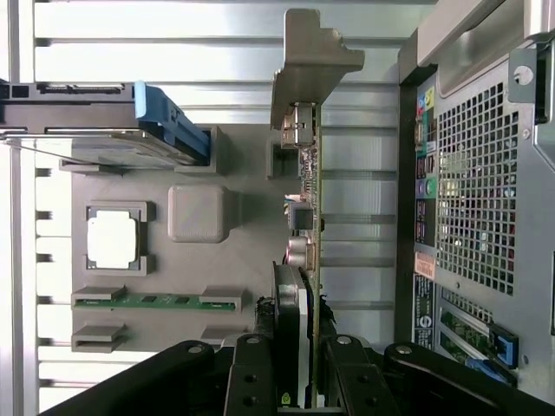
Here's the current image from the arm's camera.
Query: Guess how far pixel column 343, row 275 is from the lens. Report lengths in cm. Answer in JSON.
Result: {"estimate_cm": 31.3}
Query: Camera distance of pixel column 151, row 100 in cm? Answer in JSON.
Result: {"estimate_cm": 15.0}
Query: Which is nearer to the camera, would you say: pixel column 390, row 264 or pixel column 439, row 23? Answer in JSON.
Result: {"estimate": "pixel column 439, row 23"}
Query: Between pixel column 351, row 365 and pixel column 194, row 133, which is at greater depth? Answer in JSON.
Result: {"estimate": "pixel column 194, row 133"}
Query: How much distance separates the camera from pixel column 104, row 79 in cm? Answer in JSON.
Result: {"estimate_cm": 31.3}
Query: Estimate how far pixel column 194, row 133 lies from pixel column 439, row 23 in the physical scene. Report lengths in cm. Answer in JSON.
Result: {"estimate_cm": 17.4}
